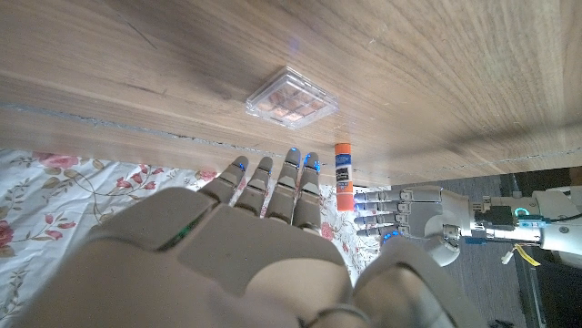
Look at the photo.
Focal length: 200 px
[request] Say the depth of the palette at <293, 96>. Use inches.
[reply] 7.3 in.
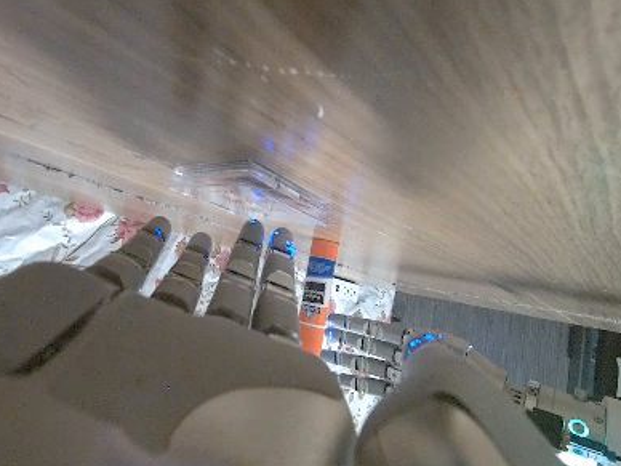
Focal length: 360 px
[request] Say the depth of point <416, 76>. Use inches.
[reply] 3.5 in.
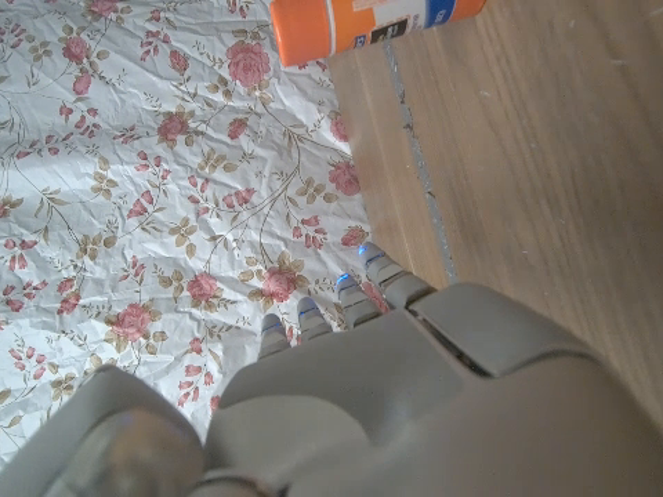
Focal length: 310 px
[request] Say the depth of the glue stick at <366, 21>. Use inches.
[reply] 6.0 in.
